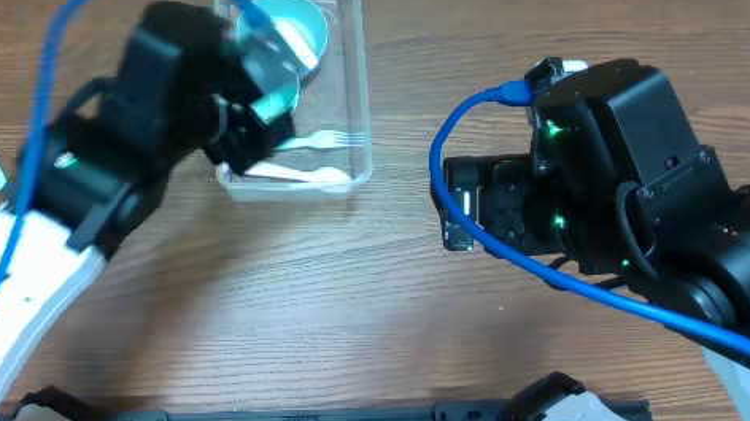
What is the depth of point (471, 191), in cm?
50.1
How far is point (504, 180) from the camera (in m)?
0.48
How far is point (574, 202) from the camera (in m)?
0.44
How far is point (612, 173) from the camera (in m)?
0.38
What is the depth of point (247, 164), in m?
0.63
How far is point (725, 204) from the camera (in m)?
0.37
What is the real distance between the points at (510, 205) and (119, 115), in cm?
26.7
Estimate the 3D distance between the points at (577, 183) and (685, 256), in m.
0.07
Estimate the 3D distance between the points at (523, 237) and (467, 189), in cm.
4.8
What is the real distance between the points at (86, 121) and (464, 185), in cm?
26.2
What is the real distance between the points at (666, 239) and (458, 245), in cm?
16.0
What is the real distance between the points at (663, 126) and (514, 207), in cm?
13.9
